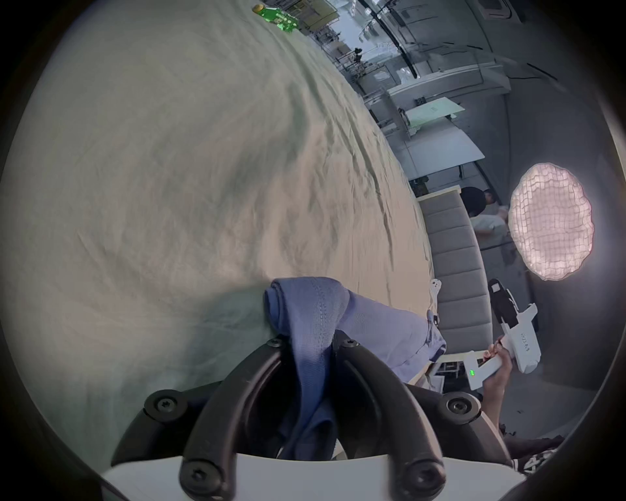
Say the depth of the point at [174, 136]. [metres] 0.077
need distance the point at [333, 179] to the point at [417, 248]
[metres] 0.617
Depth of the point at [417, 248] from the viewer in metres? 0.681
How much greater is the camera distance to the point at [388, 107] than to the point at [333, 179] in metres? 2.074
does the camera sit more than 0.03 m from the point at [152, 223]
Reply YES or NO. YES
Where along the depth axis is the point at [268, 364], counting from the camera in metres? 0.069
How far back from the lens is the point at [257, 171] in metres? 0.127
